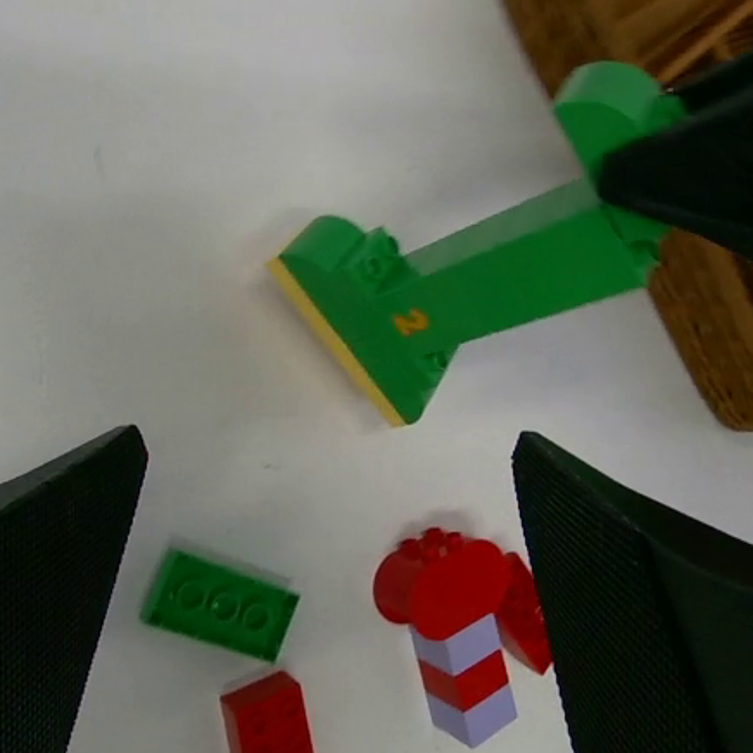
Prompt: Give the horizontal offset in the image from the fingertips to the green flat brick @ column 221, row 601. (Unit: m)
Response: Left by 0.050 m

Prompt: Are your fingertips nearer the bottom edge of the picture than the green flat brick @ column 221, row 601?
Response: No

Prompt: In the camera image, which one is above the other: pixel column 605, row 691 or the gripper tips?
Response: The gripper tips

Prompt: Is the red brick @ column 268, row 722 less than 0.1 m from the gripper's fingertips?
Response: No

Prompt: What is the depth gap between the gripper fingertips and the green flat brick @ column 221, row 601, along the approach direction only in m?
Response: 0.022 m

